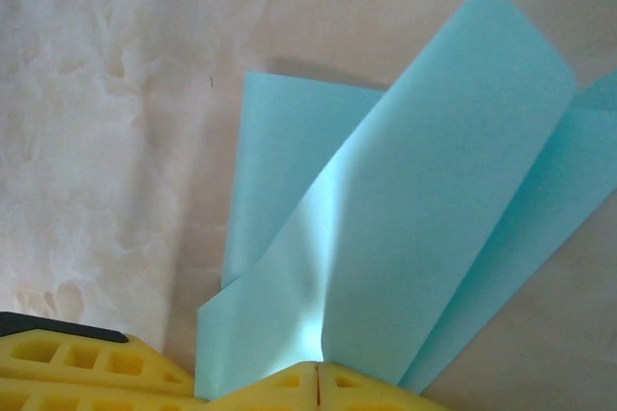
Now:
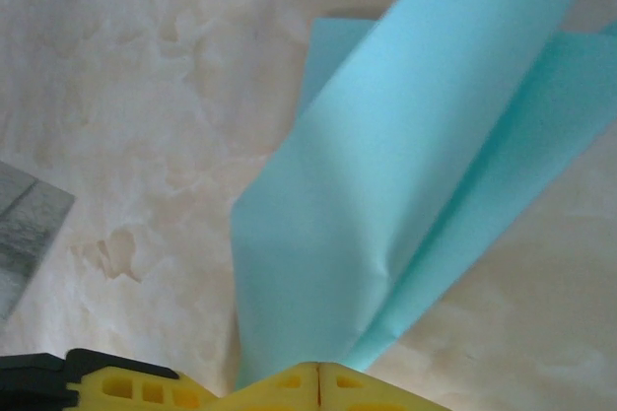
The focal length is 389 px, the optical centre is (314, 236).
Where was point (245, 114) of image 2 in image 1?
[201, 173]
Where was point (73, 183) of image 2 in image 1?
[17, 223]
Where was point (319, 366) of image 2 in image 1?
on the gripper
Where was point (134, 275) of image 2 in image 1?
hidden
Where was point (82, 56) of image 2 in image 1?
[23, 82]
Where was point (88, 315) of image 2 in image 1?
hidden
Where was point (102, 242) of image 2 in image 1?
[49, 295]
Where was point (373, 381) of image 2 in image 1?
on the gripper
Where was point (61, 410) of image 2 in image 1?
out of view
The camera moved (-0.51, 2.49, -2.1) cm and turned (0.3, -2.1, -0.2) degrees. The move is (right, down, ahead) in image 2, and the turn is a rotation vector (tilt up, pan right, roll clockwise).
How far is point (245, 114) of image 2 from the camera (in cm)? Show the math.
Same point in image 1: (201, 173)
Lens distortion: small
Without the rotation = (201, 173) rotated by (-0.3, 2.1, 0.2) degrees = (217, 175)
Parallax in y = 175 - 114 = 61 px
Pixels from centre = 175 - 236 = -61 px
Depth = (focal length × move down - pixels from centre × move ahead) / parallax = (389 × 2.49 - (-61) × (-2.1)) / 61 = (968.61 - 128.1) / 61 = 840.51 / 61 = 13.8 cm
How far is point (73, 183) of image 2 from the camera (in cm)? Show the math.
Same point in image 1: (17, 223)
Lens distortion: small
Without the rotation = (17, 223) rotated by (-0.3, 2.1, 0.2) degrees = (39, 224)
Parallax in y = 224 - 183 = 41 px
Pixels from centre = 224 - 236 = -12 px
Depth = (focal length × move down - pixels from centre × move ahead) / parallax = (389 × 2.49 - (-12) × (-2.1)) / 41 = (968.61 - 25.2) / 41 = 943.41 / 41 = 23.0 cm
